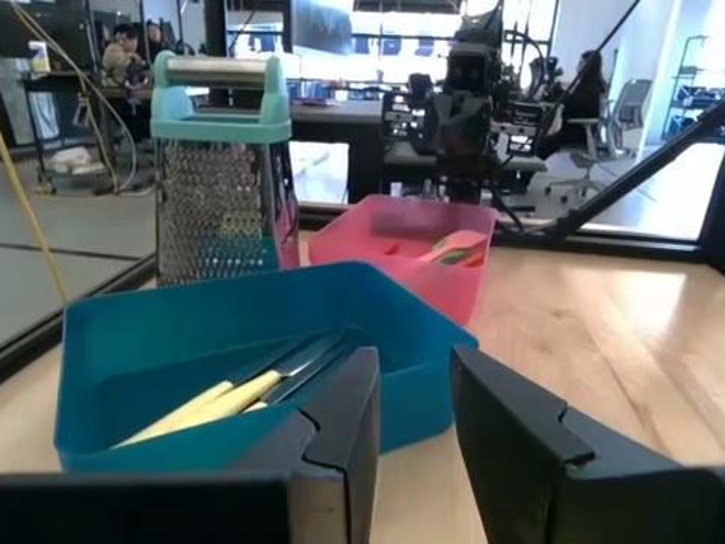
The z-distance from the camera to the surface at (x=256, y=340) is 17.4 inches.
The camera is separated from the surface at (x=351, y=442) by 2.5 inches.
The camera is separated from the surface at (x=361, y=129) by 41.7 inches.
